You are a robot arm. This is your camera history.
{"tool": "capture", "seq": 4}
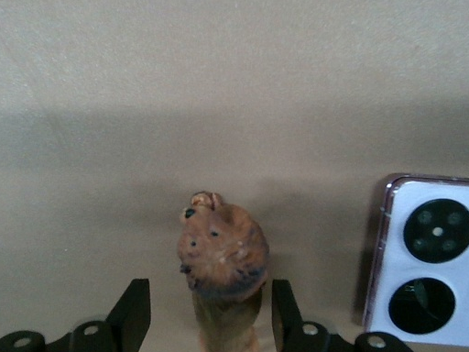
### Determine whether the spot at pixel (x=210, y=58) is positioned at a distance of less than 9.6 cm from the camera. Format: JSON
{"estimate": false}

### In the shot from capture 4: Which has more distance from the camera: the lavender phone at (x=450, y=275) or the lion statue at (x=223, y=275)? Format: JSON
{"estimate": "lavender phone"}

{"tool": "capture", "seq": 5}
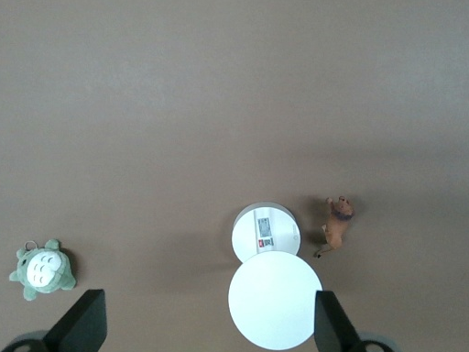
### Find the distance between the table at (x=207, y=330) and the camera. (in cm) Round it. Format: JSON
{"estimate_cm": 69}

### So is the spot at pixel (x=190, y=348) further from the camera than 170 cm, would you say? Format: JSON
{"estimate": false}

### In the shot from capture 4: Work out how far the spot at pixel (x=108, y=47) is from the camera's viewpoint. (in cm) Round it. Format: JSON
{"estimate_cm": 17}

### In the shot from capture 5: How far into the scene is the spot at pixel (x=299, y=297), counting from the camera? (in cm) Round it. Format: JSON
{"estimate_cm": 44}

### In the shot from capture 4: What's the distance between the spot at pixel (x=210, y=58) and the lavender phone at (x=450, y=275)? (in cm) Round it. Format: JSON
{"estimate_cm": 15}

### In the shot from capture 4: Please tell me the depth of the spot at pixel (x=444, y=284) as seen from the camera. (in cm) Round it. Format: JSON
{"estimate_cm": 17}

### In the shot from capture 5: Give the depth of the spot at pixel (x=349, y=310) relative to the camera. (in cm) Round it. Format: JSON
{"estimate_cm": 67}

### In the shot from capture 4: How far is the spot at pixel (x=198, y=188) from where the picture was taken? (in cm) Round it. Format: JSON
{"estimate_cm": 18}

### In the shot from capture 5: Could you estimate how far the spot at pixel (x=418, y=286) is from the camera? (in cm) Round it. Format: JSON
{"estimate_cm": 65}

